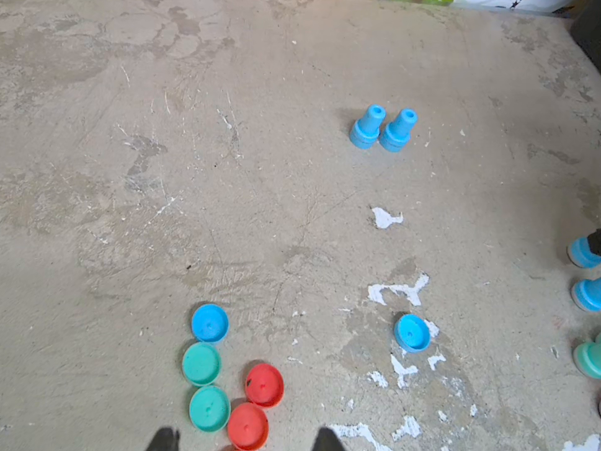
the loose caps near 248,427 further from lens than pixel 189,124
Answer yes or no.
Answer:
No
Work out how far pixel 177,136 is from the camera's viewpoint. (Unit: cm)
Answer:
Seen from the camera, pixel 177,136 lies at a depth of 36.8 cm.
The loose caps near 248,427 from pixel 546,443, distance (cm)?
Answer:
From the loose caps near 248,427 to pixel 546,443 it is 22.4 cm.
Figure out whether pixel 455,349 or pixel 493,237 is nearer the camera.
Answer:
Out of pixel 493,237 and pixel 455,349, closest to the camera is pixel 455,349.
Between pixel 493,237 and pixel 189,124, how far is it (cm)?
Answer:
The Euclidean distance from pixel 189,124 to pixel 493,237 measures 30.4 cm.
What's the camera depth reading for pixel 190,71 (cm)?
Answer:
From where the picture was taken, pixel 190,71 is about 41.3 cm away.
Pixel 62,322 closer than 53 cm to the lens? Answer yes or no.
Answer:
Yes
